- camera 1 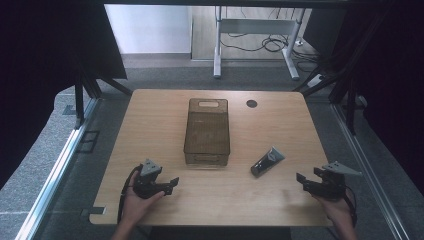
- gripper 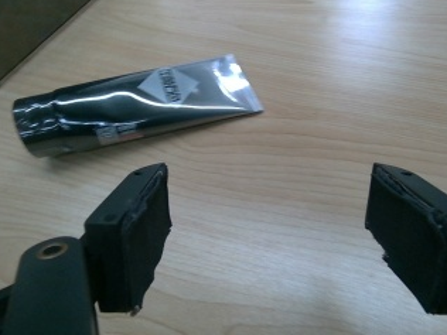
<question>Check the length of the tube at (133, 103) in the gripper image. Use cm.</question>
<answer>~14.7 cm.</answer>
